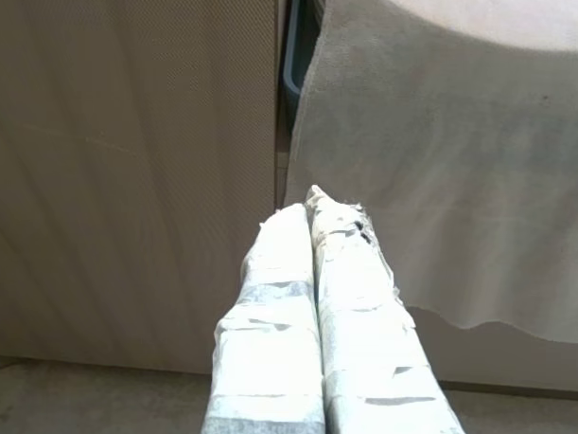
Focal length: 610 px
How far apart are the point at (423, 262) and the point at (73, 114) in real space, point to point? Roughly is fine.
Around 26 cm.
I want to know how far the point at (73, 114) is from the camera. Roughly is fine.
Roughly 32 cm.
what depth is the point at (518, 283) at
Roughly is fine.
Somewhere near 46 cm.
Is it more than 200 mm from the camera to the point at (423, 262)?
yes
